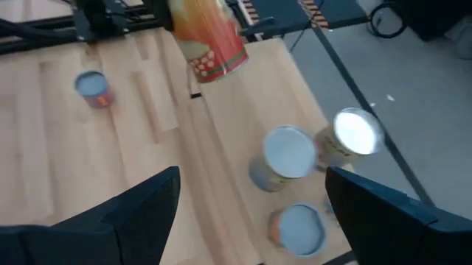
- the white-topped can near (349, 140) left-right relation to gripper: right
- forward end effector travel left to the white-topped can near (349, 140) (cm): 20
